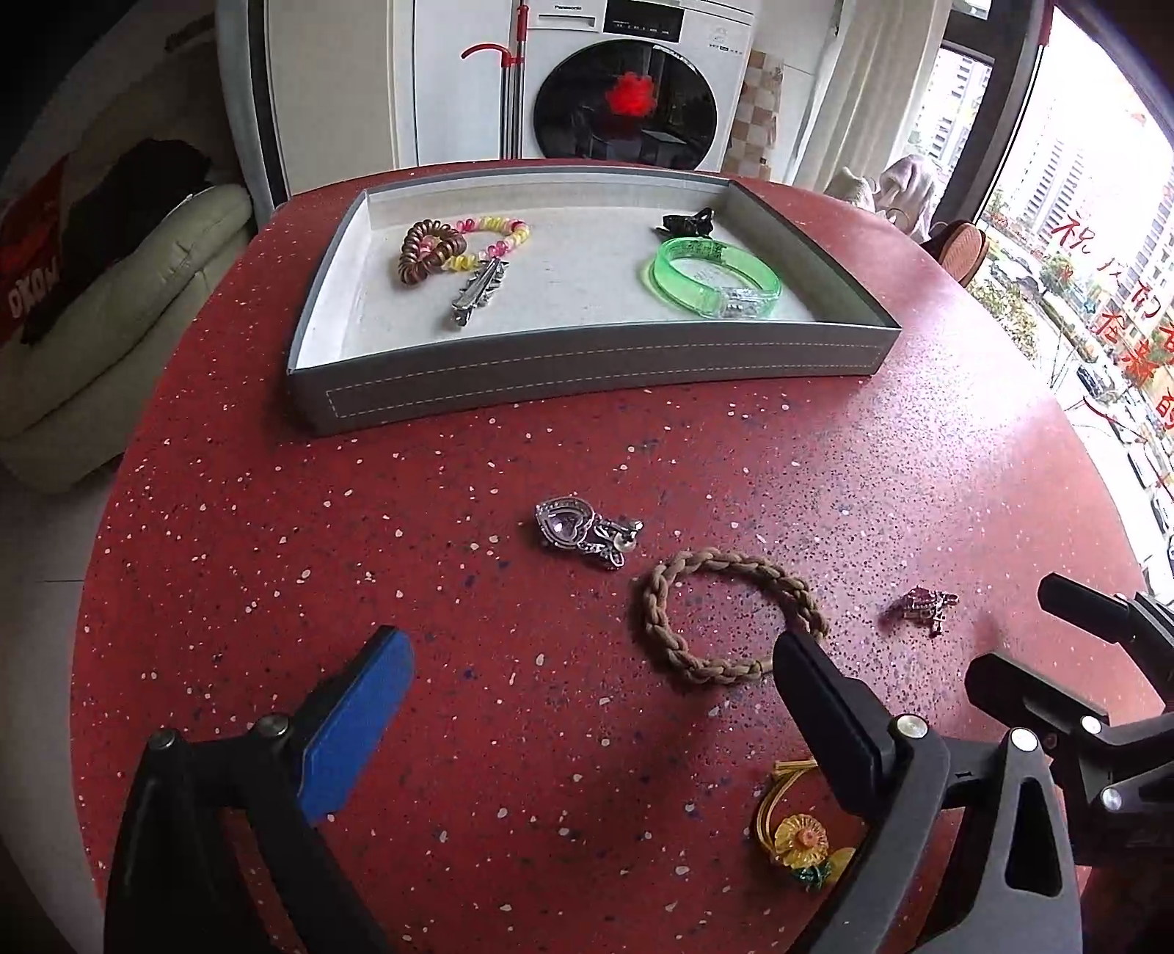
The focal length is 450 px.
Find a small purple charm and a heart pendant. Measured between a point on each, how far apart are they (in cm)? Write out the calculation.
Small purple charm: at (920, 607), depth ≈ 14.0 cm
Heart pendant: at (580, 529), depth ≈ 14.4 cm
Gap across the image ≈ 13.7 cm
Depth gap = 14.4 − 14.0 = 0.4 cm
Distance = √(gap across the image² + depth gap²) = √(13.7² + 0.4²) = 13.7 cm
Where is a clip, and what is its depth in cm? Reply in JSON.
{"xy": [477, 295], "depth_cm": 19.8}
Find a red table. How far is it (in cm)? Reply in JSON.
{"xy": [292, 558], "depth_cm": 13.4}
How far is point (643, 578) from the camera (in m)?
0.143
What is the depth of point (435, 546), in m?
0.142
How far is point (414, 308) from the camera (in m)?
0.203
